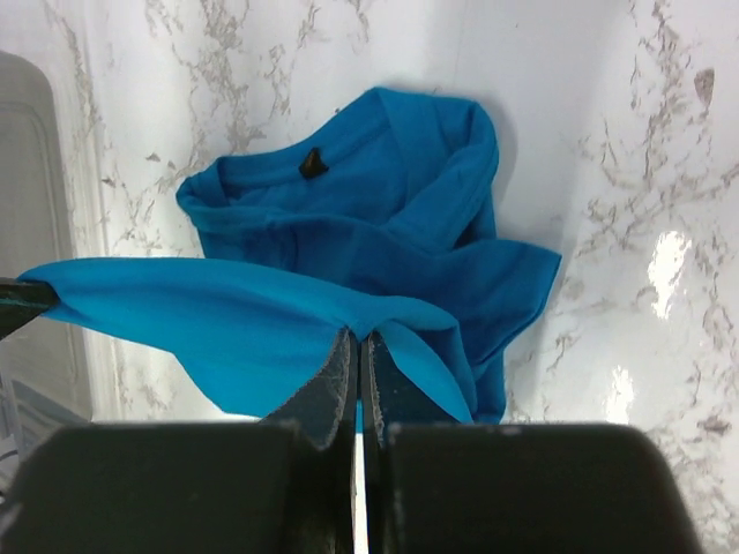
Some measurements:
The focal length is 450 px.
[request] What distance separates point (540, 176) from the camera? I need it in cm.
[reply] 23.3 centimetres, roughly.
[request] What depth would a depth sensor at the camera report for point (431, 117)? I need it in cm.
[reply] 24.3 centimetres.
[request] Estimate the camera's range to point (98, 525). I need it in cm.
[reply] I'd say 3.0 centimetres.
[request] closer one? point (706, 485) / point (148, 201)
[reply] Closer: point (706, 485)
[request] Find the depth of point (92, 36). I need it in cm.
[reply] About 35.7 centimetres from the camera.
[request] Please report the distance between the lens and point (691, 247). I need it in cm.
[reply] 21.0 centimetres.
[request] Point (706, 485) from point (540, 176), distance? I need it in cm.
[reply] About 18.2 centimetres, straight-line.
